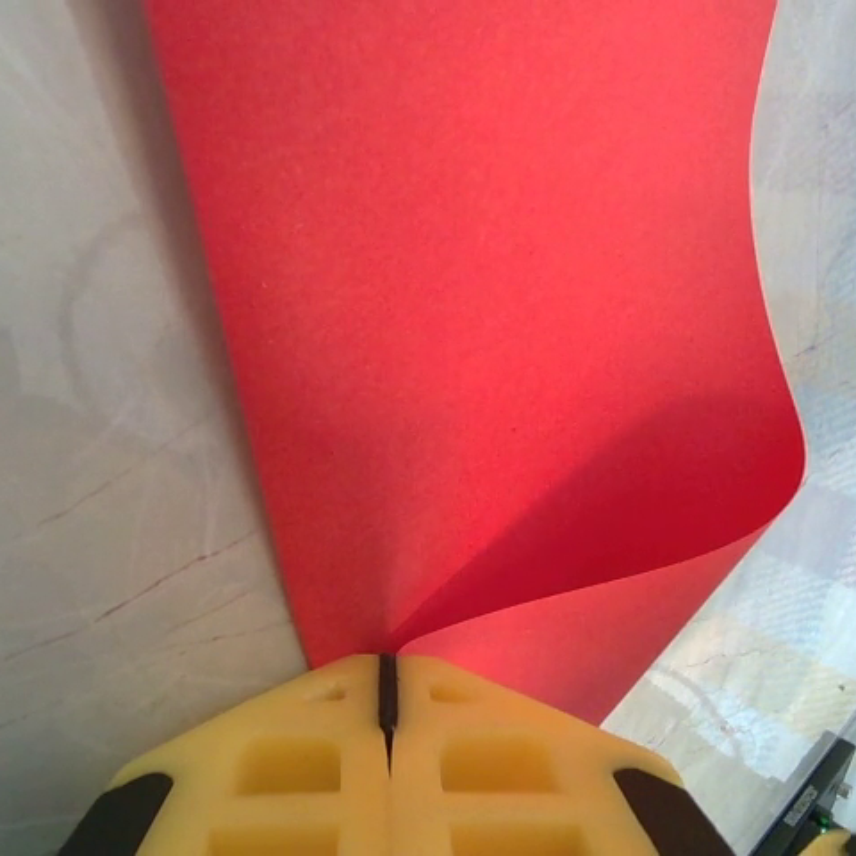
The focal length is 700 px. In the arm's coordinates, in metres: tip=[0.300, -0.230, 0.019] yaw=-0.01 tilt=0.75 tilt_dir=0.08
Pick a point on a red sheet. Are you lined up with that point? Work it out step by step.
Red sheet: pixel (475, 205)
Where the gripper would land if lowered vertically: (374, 683)
Gap right in the picture: about 0.014 m
Gap up in the picture: about 0.061 m
Picture right, in the arm's axes = (cos(yaw), sin(yaw)) = (cos(-0.01), sin(-0.01)) = (1.000, -0.010)
Picture up, in the arm's axes = (-sin(yaw), cos(yaw)) = (0.010, 1.000)
Move = gap right * picture right + gap up * picture up = 0.014 * (1.000, -0.010) + 0.061 * (0.010, 1.000) = (0.015, 0.061) m
Goal = tip + move = (0.300, -0.230) + (0.015, 0.061) = (0.315, -0.169) m
Distance to move = sqrt(0.015^2 + 0.061^2) = 0.063 m
Lined up (within 0.02 m)? 0.063 >= 0.02, so no
